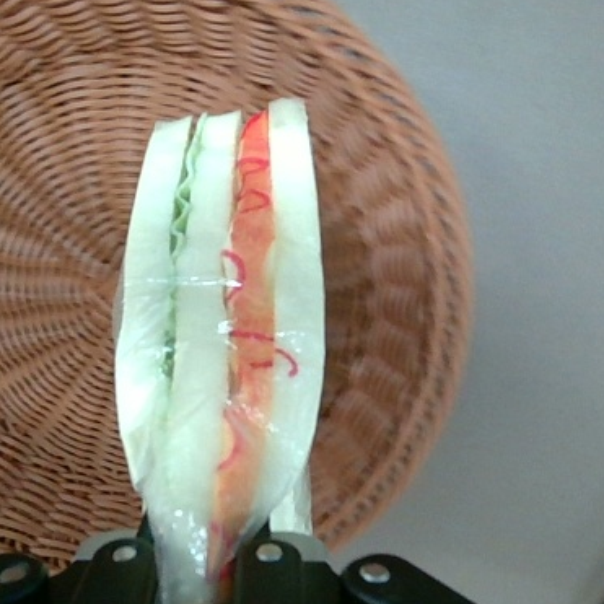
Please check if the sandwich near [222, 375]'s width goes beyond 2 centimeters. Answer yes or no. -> Yes
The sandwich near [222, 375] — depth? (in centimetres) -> The range from the camera to the sandwich near [222, 375] is 14.4 centimeters.
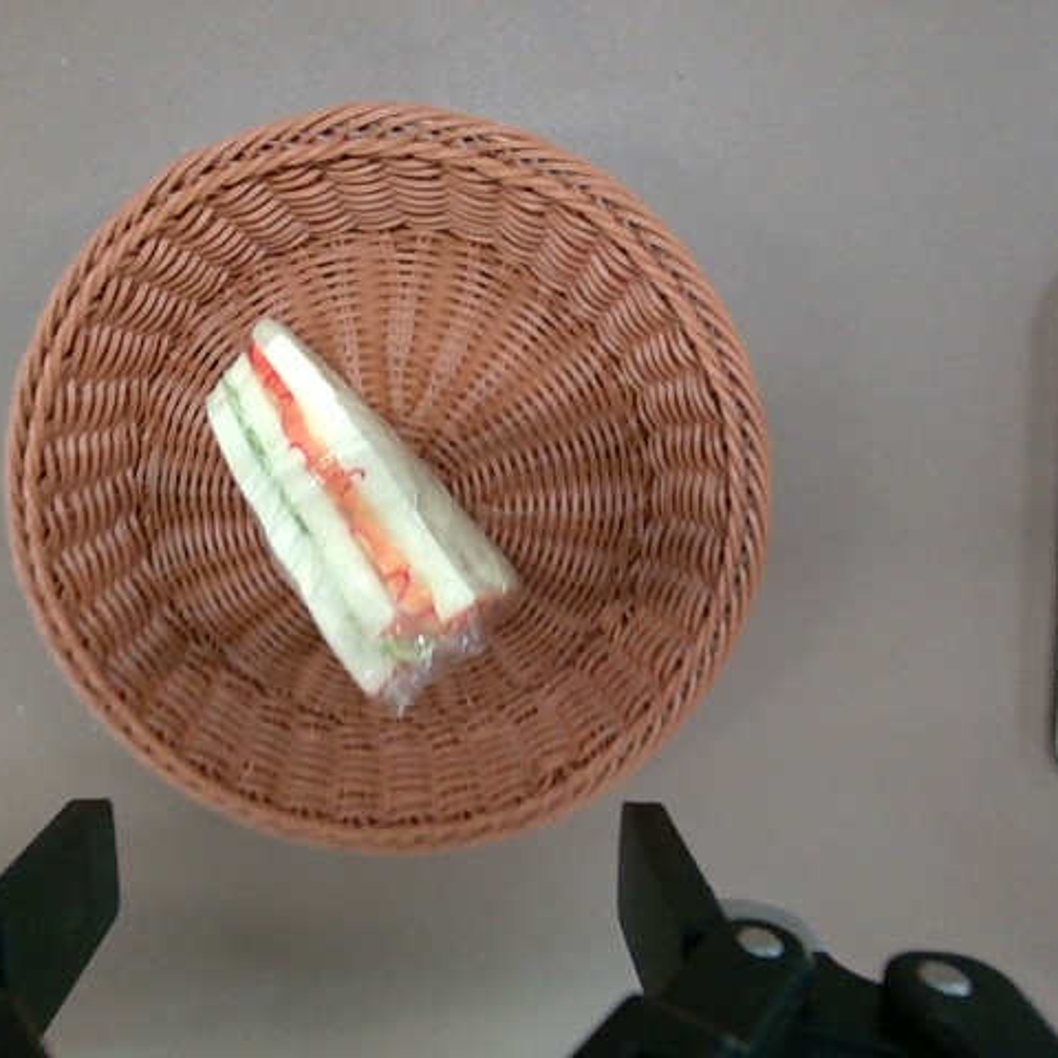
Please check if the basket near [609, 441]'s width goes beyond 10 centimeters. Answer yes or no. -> Yes
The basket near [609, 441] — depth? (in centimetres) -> The range from the camera to the basket near [609, 441] is 35.9 centimeters.
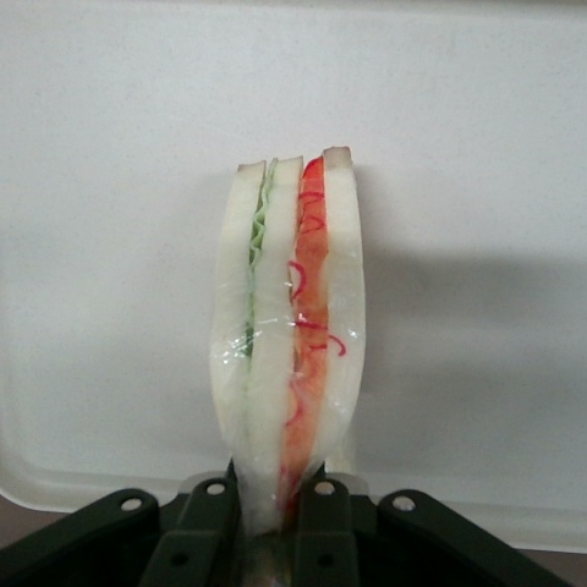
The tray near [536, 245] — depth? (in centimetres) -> The range from the camera to the tray near [536, 245] is 21.9 centimeters.
